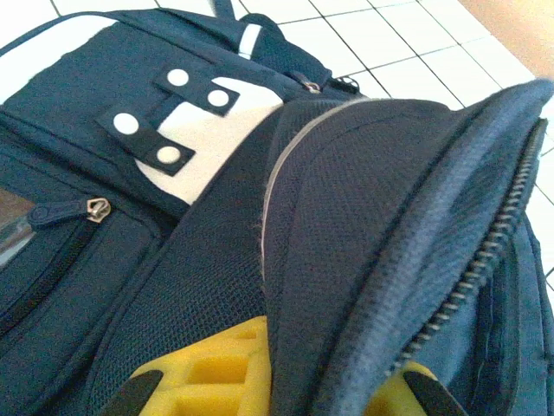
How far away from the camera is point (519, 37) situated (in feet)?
1.846

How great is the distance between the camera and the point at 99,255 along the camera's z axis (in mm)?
186

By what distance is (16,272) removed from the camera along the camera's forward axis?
6.82 inches

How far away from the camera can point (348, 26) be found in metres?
0.455

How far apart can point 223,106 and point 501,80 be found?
0.468 meters

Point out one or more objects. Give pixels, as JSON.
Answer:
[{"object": "zipper", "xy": [498, 247]}]

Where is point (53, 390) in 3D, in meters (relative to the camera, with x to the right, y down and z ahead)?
(-0.101, 0.082, 0.154)

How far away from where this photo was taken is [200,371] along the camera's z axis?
0.066m

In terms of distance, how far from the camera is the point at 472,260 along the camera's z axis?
54mm

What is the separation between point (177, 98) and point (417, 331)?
0.225 meters

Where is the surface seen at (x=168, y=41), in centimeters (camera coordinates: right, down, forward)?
(-8.1, -12.7, 25.7)

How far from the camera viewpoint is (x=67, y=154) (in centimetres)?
20.4

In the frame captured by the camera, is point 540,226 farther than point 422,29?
No

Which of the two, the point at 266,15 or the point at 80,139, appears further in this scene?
the point at 266,15

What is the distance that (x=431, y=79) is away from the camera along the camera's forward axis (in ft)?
1.480

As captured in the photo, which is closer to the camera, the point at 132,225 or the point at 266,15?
the point at 132,225

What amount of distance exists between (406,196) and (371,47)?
0.454 m

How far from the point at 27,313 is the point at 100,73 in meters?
0.160
